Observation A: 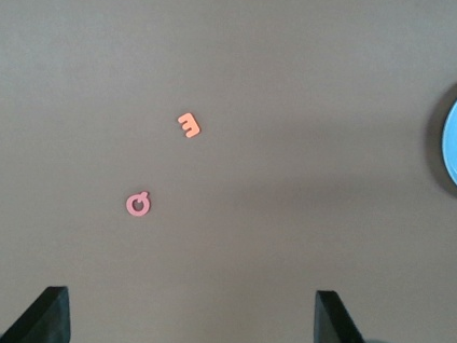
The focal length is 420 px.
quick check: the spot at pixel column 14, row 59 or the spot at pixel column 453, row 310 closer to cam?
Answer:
The spot at pixel column 14, row 59.
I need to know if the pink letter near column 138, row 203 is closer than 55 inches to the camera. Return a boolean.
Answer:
True
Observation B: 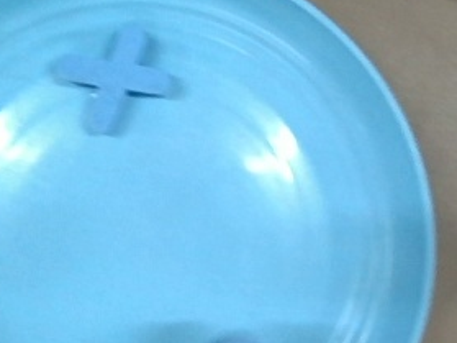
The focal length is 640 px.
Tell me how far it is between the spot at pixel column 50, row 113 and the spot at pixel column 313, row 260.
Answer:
4.1 inches.
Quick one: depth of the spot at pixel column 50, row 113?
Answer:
8.8 inches.
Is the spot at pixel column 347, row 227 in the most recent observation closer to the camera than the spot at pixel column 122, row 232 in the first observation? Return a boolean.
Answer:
True
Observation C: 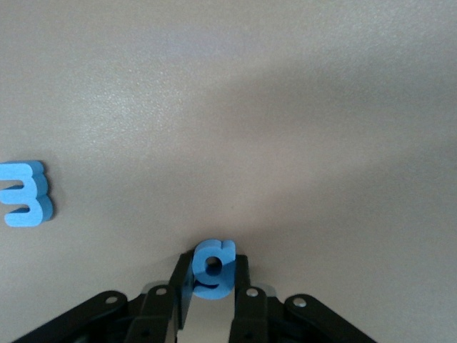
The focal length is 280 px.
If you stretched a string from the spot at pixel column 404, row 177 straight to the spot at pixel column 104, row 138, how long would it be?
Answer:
6.1 inches.
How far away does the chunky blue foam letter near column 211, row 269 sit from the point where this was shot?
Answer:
6.1 inches.
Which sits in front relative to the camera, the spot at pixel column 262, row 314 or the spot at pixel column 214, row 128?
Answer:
The spot at pixel column 262, row 314.
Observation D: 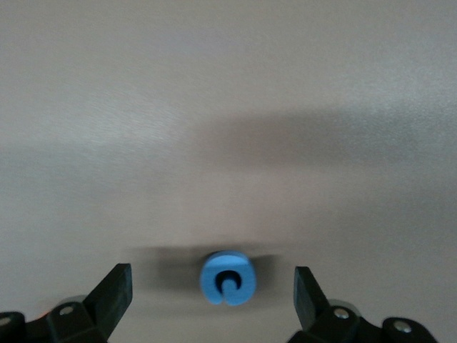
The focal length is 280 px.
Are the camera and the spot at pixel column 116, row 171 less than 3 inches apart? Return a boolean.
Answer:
False
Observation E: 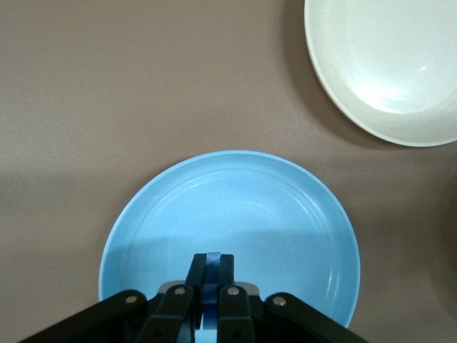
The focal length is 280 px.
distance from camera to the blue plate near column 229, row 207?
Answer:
8.8 inches.
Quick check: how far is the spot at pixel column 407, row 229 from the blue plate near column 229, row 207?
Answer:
6.6 inches.
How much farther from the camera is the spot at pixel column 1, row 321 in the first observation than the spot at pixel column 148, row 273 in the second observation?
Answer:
16.1 inches.
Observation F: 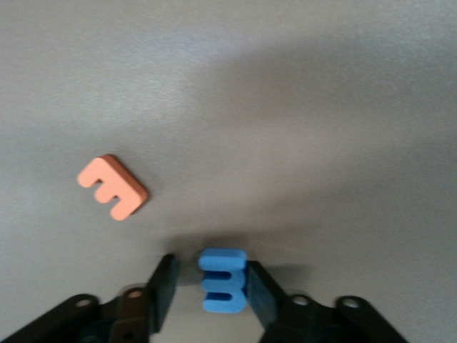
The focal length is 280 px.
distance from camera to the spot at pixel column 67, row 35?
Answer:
4.8 inches.
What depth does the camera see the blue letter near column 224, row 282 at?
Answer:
5.7 inches.
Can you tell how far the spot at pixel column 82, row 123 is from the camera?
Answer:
5.3 inches.
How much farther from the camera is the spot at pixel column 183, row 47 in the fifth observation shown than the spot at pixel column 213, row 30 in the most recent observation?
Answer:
4.0 inches.
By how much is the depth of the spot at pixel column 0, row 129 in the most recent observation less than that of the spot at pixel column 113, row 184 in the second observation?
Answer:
3.3 inches.
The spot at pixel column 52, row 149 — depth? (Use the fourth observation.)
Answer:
6.4 inches.
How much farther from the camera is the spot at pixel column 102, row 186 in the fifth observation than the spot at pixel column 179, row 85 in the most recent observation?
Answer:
3.6 inches.
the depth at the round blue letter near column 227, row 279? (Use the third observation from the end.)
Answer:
6.4 inches.
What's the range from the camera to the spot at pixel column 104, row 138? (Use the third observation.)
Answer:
5.7 inches.
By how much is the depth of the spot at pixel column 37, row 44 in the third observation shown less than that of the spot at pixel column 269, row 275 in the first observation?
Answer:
20.2 inches.
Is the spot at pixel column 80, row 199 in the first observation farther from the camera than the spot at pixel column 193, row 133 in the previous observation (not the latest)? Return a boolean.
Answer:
True
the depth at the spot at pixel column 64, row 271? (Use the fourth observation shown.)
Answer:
6.9 inches.
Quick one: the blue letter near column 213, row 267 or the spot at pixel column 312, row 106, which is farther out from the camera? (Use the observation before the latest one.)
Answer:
The spot at pixel column 312, row 106.
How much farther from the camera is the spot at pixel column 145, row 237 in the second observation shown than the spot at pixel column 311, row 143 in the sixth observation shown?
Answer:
4.0 inches.
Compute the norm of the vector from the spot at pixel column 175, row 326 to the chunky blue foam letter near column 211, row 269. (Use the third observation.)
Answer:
1.7 inches.
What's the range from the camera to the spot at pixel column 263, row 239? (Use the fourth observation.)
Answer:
6.5 inches.
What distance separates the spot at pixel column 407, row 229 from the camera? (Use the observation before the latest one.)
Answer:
10.0 inches.
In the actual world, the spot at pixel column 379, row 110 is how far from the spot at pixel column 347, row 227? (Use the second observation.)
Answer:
1.7 inches.
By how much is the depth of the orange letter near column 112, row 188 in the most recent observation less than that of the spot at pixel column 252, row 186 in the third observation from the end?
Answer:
0.9 inches.
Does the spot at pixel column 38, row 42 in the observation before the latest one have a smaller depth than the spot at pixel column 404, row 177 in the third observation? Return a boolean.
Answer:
False
